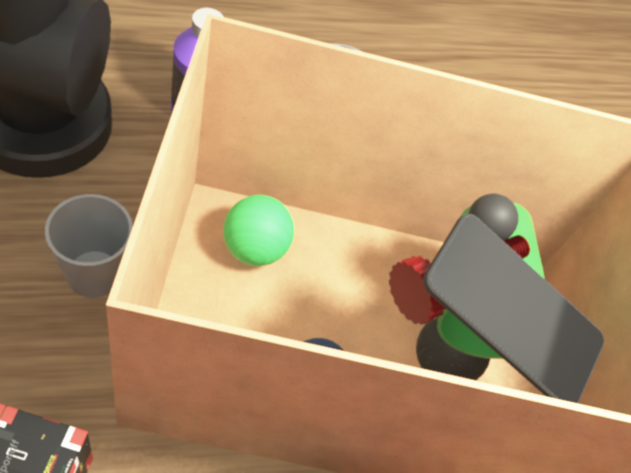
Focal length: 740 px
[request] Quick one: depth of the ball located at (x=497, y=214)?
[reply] Roughly 57.8cm from the viewpoint.
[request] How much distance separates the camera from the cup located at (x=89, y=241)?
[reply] Roughly 67.4cm from the viewpoint.
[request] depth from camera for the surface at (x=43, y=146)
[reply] Approximately 70.0cm.
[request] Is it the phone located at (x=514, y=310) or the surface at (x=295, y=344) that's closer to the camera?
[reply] The surface at (x=295, y=344), by the look of it.
